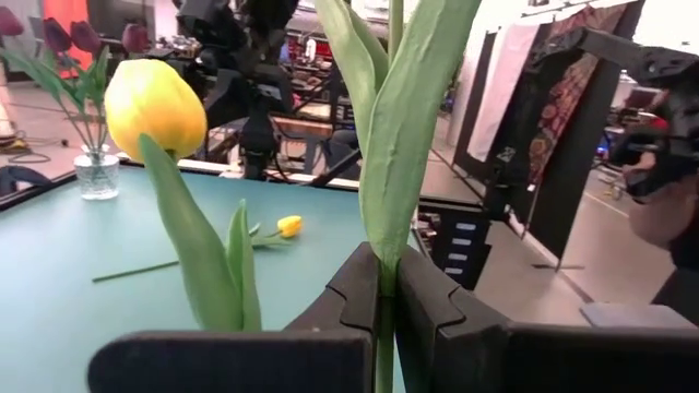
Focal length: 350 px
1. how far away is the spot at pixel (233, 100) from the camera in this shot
38.6 cm.
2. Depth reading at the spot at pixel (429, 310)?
6.5 cm.
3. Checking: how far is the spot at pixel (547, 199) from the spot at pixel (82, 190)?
339.8 cm.
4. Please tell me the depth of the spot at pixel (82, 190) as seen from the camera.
67.7 cm.
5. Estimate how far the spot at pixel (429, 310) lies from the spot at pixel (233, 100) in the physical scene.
37.4 cm.
